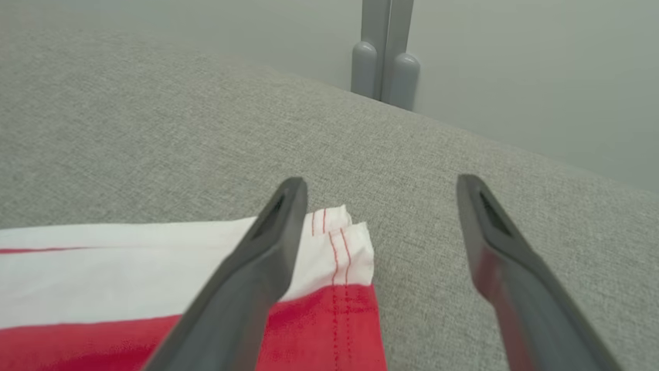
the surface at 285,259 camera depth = 8.8 cm.
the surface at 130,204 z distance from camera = 19.6 cm.
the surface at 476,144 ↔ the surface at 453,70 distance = 31.6 cm.
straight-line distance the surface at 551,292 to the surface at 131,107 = 25.2 cm.
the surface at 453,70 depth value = 51.1 cm.
